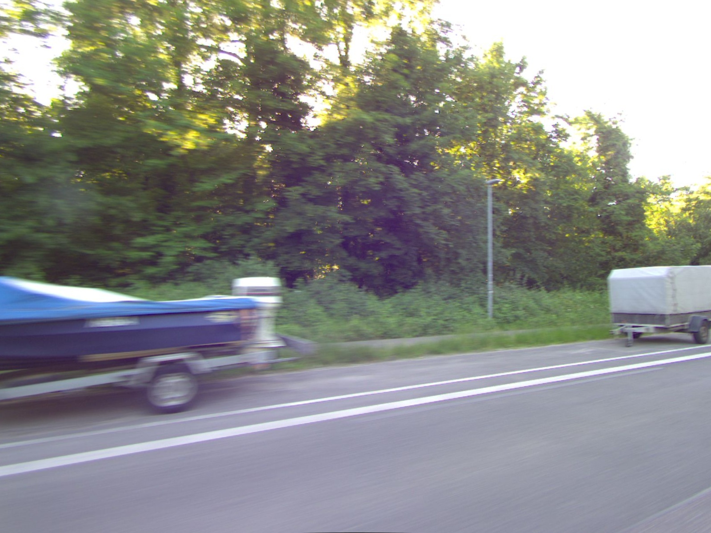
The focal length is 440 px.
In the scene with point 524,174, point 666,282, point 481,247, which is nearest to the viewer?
point 666,282

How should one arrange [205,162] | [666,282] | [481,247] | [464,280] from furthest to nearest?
[481,247], [464,280], [205,162], [666,282]

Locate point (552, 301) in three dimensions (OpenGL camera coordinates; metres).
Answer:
(8.46, -1.44, -18.69)

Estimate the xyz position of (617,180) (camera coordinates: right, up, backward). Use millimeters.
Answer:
(14843, 4705, -24703)

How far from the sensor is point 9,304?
4.57 metres

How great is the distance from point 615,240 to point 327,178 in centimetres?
1784

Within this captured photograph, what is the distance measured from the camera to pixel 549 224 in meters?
26.4

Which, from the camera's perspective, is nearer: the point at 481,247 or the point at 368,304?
the point at 368,304

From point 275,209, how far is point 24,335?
13.9 meters

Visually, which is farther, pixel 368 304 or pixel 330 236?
pixel 330 236

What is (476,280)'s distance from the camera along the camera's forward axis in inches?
752

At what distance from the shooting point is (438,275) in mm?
19177

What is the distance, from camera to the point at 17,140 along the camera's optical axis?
40.9 feet

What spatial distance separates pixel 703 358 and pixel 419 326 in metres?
7.40

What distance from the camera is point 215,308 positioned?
5.55 m

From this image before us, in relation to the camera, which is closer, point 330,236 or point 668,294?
point 668,294

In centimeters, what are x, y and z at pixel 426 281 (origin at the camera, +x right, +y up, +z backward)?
(296, -60, -1817)

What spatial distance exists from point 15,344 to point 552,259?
25.9m

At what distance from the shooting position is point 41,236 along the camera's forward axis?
1187cm

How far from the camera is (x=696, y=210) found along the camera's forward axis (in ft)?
118

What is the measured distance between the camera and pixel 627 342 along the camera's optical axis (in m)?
11.1

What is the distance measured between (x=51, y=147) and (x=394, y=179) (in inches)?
435

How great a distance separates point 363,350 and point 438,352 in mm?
1725
